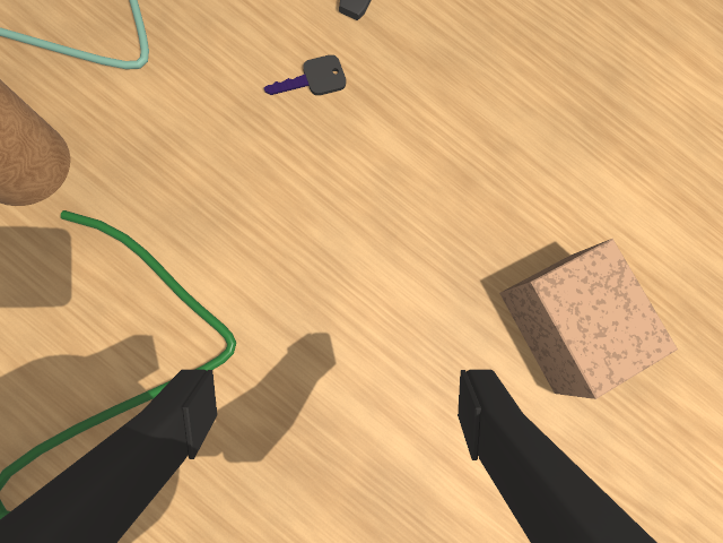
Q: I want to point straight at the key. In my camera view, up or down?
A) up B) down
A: A
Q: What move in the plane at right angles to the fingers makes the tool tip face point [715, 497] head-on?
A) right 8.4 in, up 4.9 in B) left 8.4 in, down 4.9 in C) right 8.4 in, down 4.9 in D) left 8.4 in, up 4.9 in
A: C
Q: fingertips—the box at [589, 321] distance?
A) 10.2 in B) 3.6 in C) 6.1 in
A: C
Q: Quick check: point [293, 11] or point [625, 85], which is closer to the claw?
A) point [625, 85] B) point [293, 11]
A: B
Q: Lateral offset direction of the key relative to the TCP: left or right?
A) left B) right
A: A
